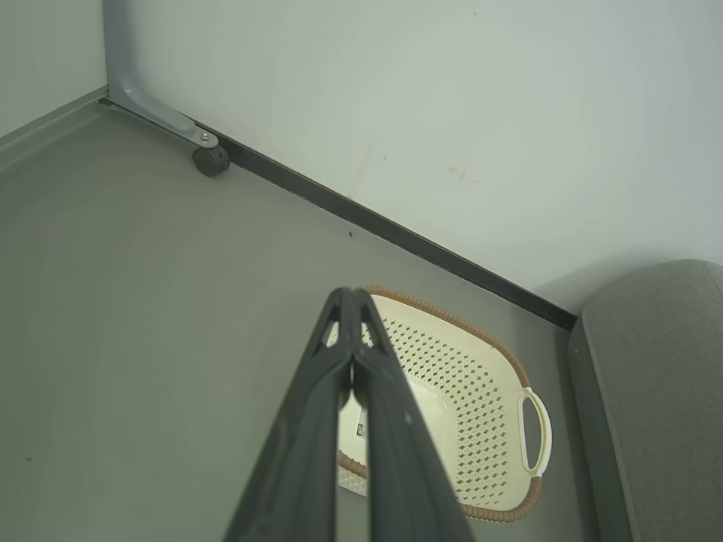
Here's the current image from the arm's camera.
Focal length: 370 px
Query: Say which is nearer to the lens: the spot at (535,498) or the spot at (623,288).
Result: The spot at (535,498).
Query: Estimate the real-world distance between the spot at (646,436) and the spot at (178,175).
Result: 34.7 inches.
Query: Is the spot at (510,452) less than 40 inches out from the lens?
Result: Yes.
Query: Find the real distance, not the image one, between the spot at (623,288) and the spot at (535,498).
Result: 18.8 inches.
